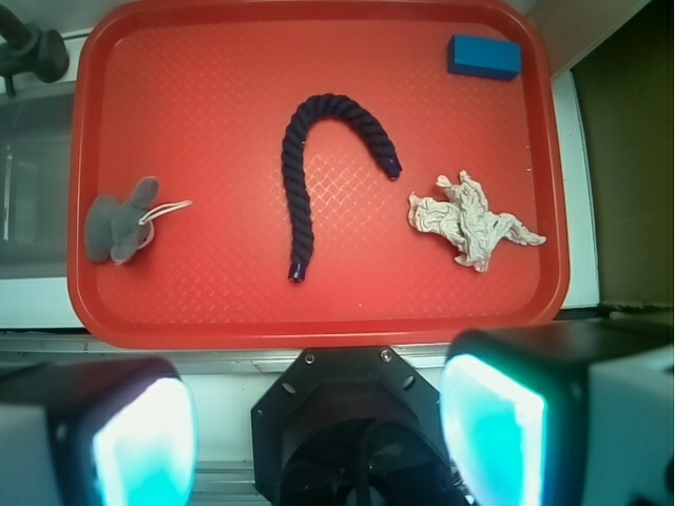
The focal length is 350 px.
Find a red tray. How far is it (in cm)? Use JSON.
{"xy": [316, 315], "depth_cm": 28.6}
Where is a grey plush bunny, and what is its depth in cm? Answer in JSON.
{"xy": [121, 221], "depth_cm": 25.6}
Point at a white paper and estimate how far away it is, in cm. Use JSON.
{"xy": [473, 219], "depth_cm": 27.7}
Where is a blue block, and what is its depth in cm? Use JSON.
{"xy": [485, 56], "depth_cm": 29.6}
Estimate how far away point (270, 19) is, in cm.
30.4
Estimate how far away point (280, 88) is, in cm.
30.0
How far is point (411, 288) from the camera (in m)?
0.288
